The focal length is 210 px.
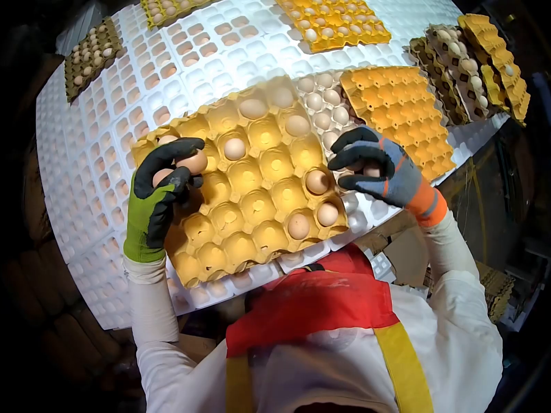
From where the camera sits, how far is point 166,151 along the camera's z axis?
202 mm

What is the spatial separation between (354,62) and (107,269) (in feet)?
3.164

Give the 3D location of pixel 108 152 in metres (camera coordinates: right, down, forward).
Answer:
(-0.492, -0.157, 0.465)

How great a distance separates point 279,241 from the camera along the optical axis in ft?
1.104

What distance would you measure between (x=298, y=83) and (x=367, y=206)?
0.340 metres

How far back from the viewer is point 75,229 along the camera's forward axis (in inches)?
18.72

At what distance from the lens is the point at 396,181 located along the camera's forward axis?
8.52 inches

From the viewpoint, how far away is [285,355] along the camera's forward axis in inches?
6.88

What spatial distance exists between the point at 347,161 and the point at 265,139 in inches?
5.95

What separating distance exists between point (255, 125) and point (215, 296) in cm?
43.1

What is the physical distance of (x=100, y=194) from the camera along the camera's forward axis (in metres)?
0.463

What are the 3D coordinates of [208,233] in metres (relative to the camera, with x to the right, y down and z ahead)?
(-0.114, 0.046, 0.345)

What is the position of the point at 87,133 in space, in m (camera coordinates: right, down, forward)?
(-0.598, -0.230, 0.442)

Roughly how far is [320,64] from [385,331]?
62.6cm

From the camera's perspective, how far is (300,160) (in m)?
0.339

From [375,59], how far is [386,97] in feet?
0.615

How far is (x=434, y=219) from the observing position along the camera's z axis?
214mm

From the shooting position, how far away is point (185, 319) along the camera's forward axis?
1232 mm
